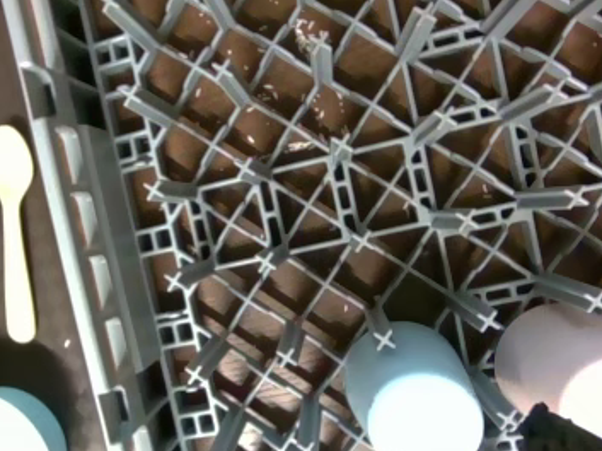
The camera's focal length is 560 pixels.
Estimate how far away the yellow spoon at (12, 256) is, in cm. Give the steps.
Real span ≈ 15.8 cm
Opposite edges: (11, 127), (13, 339)
Span in pixels = √((13 − 11)² + (339 − 127)²) = 212 px
Distance from the camera = focal length × real span ÷ span in pixels = 560 × 15.8 ÷ 212 = 41.7 cm
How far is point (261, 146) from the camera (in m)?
0.384
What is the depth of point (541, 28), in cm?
34.5
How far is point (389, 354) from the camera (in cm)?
30.4
